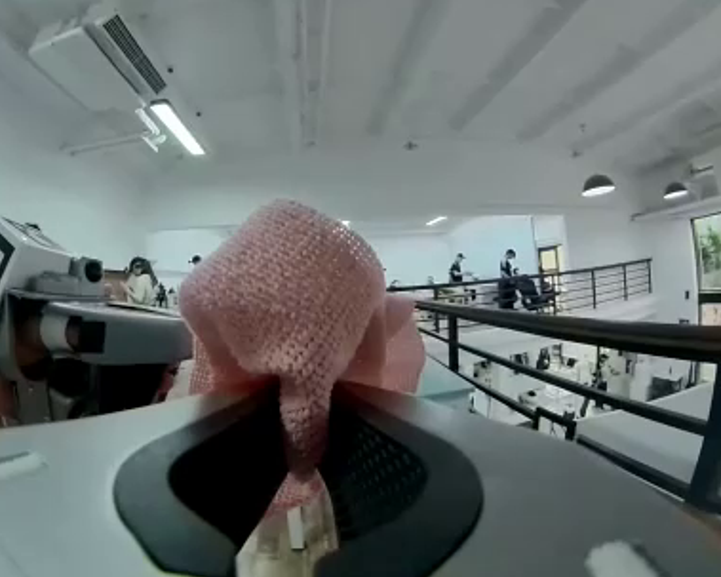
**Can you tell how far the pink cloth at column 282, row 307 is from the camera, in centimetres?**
I'd say 9.8 cm.

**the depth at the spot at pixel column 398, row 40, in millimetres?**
Its depth is about 2403 mm.

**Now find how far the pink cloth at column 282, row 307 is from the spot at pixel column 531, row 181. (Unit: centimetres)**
Around 614.4 cm, point to point.

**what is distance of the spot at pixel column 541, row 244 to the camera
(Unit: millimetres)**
About 5601 mm from the camera.

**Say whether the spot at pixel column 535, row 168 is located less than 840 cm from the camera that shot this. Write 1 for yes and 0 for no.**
1

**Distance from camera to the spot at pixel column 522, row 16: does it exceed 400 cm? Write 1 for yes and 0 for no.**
0

